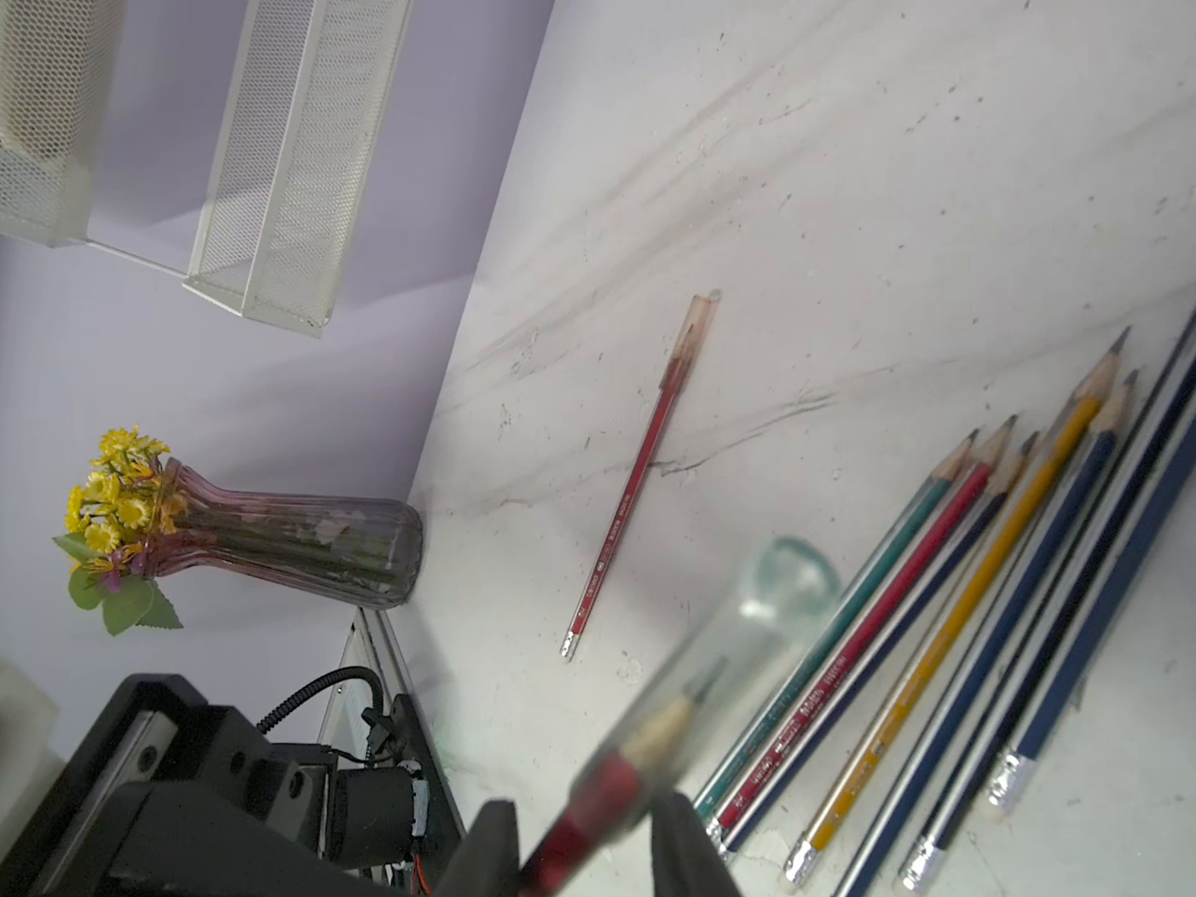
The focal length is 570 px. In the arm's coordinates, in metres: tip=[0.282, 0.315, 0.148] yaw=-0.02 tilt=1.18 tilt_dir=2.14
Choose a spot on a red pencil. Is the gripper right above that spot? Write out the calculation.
Red pencil: at (704, 303)
Going straight down, the gripper lands at: (939, 807)
Gap right in the picture ~ -0.060 m
Gap up in the picture ~ 0.209 m
Picture right, in the arm's axes = (cos(yaw), sin(yaw)) = (cos(-0.02), sin(-0.02)) = (1.000, -0.020)
Picture up, in the arm's axes = (-sin(yaw), cos(yaw)) = (0.020, 1.000)
Move = gap right * picture right + gap up * picture up = -0.060 * (1.000, -0.020) + 0.209 * (0.020, 1.000) = (-0.056, 0.210) m
Target = tip + move = (0.282, 0.315) + (-0.056, 0.210) = (0.226, 0.525) m
Length of the move = sqrt((-0.056)**2 + 0.210**2) = 0.217 m
Lined up (within 0.02 m)? 0.217 >= 0.02, so no
